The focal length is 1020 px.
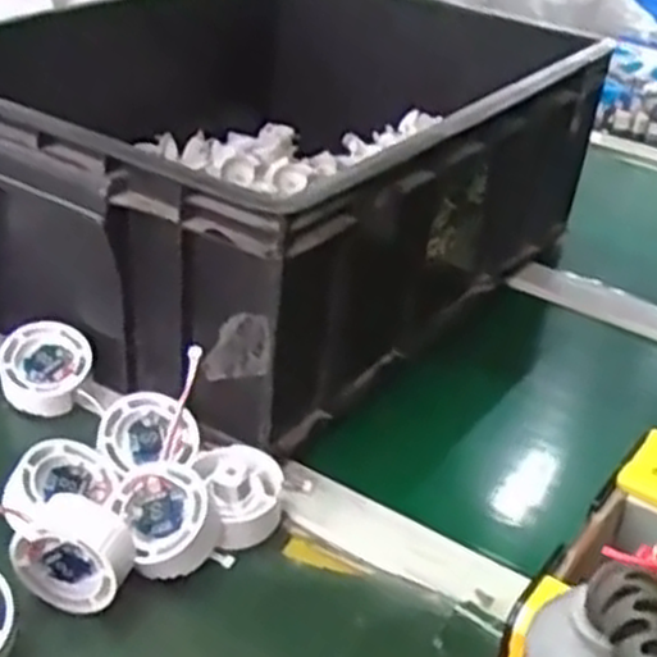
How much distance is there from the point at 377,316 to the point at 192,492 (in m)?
0.20

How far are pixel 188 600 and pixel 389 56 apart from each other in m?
0.58

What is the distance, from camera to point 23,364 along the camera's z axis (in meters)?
0.61

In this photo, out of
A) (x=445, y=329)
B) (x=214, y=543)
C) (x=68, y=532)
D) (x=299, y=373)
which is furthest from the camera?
(x=445, y=329)

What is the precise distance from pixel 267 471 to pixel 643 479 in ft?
0.77

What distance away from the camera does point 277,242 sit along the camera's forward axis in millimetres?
512

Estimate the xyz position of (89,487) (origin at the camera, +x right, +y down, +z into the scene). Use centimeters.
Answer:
(-12.5, 8.3, 53.0)

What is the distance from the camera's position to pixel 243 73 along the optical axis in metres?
1.03

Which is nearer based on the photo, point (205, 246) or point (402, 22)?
point (205, 246)

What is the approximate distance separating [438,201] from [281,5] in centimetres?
40.9

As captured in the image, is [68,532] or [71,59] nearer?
[68,532]

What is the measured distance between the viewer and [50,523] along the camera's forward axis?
478 mm

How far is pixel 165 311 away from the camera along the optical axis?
607 millimetres

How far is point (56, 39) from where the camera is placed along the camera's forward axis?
2.617 ft

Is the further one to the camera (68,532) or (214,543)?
(214,543)

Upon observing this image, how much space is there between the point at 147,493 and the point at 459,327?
29.8cm

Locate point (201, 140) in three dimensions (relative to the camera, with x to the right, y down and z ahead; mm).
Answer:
(-104, -154, 835)

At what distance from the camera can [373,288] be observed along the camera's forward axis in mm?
640

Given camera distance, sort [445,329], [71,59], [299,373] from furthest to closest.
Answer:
[71,59]
[445,329]
[299,373]

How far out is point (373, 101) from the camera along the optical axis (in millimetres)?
959

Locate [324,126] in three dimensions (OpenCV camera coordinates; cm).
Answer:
(-0.4, -20.1, 101.5)

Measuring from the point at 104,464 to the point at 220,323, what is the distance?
9.9 cm

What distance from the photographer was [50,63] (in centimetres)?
80.5
